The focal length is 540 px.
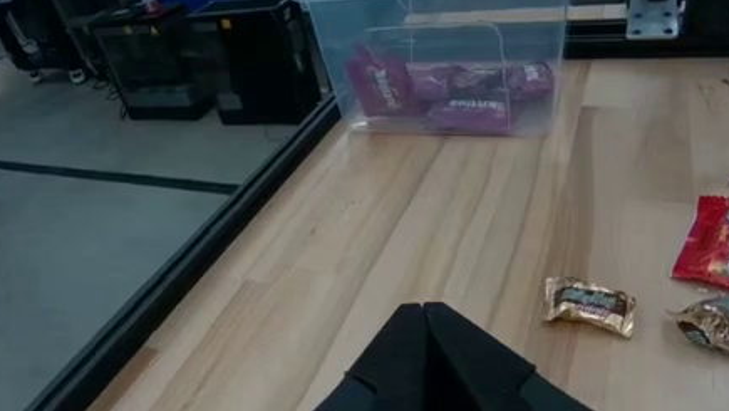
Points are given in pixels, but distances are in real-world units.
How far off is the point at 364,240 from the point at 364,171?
0.104 m

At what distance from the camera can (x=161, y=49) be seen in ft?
8.999

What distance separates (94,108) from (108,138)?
0.556 meters

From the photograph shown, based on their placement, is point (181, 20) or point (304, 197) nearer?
point (304, 197)

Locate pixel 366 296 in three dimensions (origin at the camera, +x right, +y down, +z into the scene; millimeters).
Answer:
(1, 63, 373)

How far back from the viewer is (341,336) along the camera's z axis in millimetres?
347

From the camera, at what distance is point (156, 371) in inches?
13.79

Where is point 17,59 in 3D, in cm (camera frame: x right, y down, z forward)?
(-242.4, -101.6, 382.7)

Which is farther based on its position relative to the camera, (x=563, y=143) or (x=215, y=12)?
(x=215, y=12)

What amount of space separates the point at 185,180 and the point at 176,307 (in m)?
2.074

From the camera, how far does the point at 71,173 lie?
2643mm

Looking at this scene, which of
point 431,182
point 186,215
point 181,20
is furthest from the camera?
point 181,20

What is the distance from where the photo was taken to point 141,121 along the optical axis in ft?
9.934

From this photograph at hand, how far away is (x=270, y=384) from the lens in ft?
1.064

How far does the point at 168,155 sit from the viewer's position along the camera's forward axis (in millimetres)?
2605

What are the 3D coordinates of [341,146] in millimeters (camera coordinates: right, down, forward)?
(-24, -59, 554)

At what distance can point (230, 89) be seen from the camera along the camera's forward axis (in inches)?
107.27

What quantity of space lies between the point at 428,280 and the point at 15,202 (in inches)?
106.19

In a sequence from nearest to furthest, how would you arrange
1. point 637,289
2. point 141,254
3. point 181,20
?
1. point 637,289
2. point 141,254
3. point 181,20

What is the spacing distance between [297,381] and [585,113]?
14.85 inches

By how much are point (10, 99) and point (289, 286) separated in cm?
417.3

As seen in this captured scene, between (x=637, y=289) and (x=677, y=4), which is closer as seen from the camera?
(x=637, y=289)

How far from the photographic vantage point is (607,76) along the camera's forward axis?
578 millimetres
